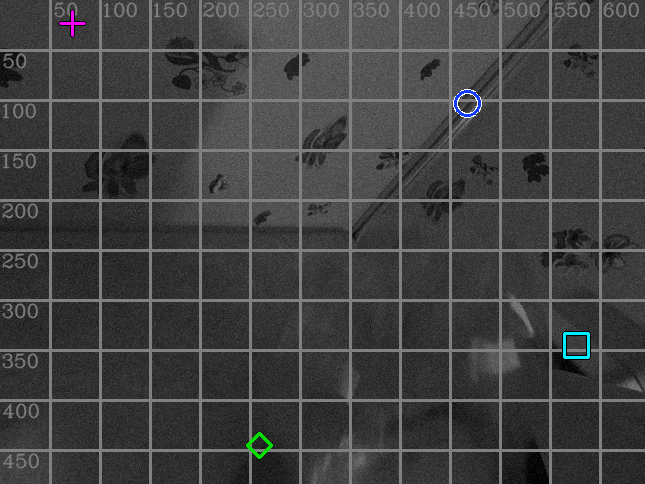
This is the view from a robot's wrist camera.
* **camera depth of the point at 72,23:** 39 cm
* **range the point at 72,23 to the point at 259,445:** 52 cm
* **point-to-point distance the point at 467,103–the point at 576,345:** 79 cm
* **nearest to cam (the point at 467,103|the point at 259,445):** the point at 259,445
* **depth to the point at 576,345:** 11 cm
